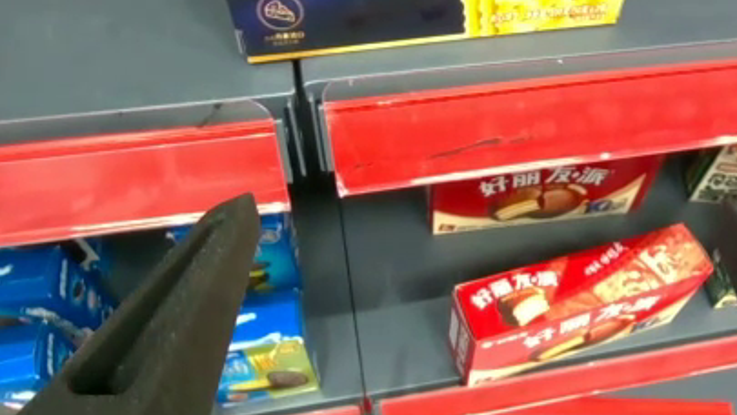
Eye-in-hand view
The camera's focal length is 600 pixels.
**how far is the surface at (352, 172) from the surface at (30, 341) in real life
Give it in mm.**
About 370 mm

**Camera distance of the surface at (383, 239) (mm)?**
About 658 mm

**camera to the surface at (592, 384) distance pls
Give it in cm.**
About 57.3 cm

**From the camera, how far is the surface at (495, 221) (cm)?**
About 64.5 cm

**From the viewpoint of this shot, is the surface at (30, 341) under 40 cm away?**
No

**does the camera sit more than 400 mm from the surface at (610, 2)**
No

